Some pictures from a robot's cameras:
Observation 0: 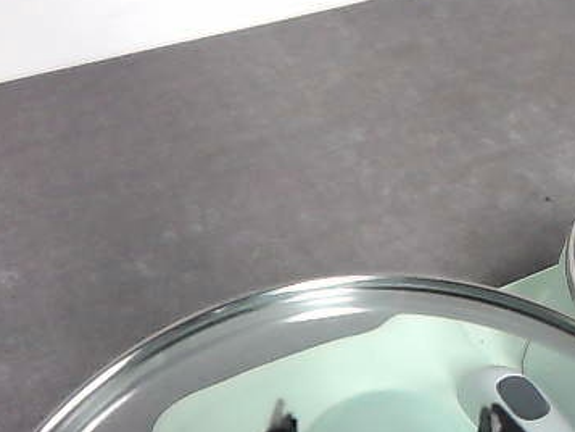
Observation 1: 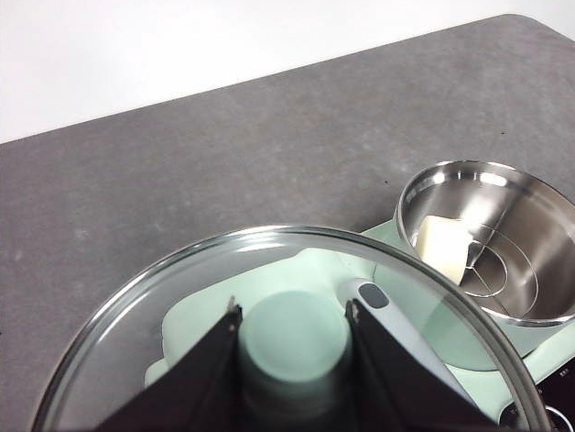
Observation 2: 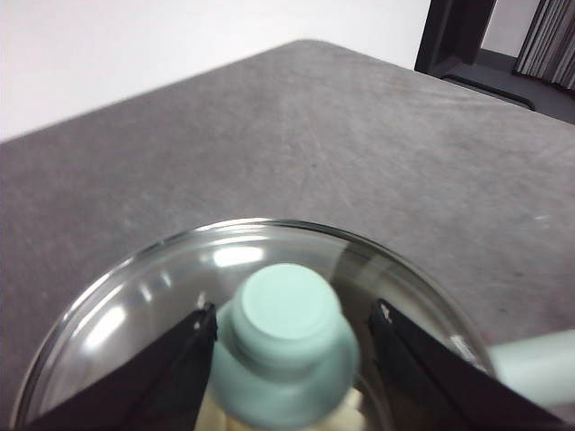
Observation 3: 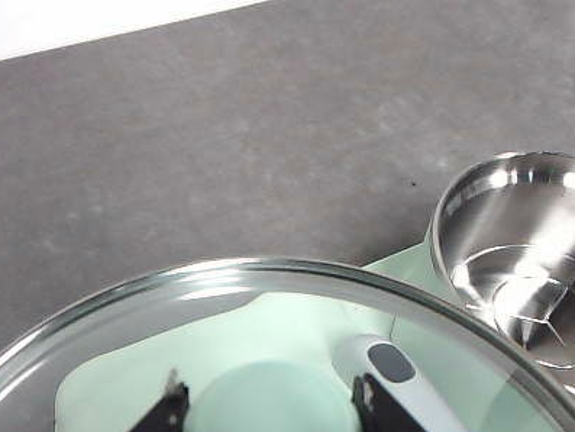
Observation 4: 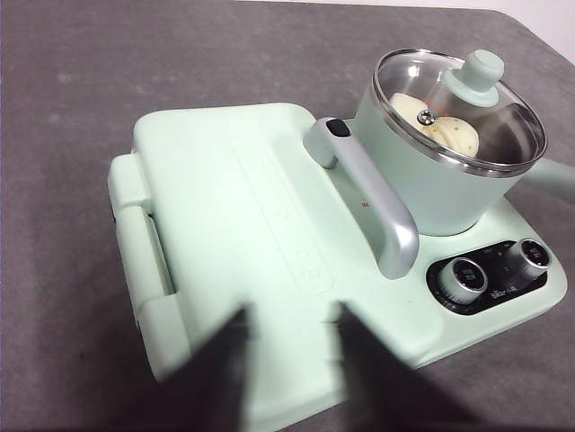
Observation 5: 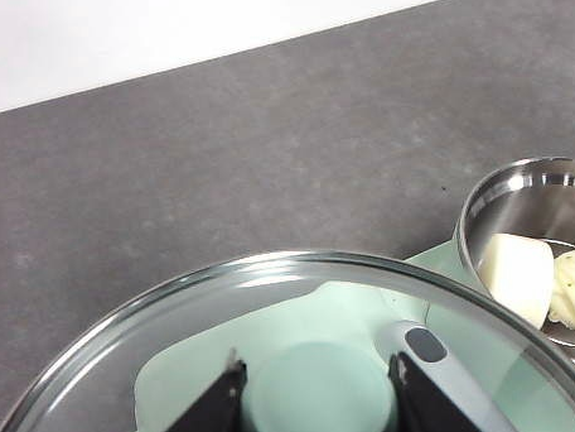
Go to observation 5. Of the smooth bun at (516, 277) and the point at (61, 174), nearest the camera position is the smooth bun at (516, 277).
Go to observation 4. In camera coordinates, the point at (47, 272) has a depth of 32.5 centimetres.
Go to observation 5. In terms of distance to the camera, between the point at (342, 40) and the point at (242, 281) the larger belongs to the point at (342, 40).
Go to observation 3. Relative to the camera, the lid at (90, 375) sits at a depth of 17.6 centimetres.
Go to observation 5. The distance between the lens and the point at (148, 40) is 62.5 centimetres.
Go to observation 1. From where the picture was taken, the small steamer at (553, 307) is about 32.8 centimetres away.
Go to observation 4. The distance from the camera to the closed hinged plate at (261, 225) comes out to 29.1 centimetres.
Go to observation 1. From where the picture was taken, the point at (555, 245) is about 34.6 centimetres away.
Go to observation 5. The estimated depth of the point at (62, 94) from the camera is 62.2 centimetres.
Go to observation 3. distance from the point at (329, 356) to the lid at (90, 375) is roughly 6.9 centimetres
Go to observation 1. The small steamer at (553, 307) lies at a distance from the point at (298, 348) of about 31.0 centimetres.
